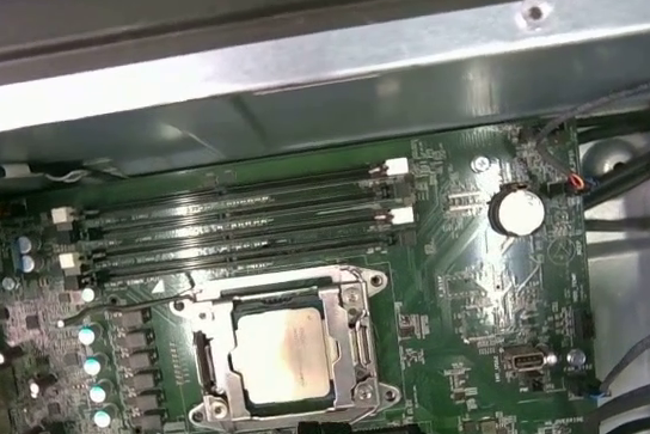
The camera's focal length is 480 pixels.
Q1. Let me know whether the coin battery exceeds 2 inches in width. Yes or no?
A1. No.

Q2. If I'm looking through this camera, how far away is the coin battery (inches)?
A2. 8.2 inches.

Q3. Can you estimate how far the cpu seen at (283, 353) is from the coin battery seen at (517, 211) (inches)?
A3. 4.9 inches.

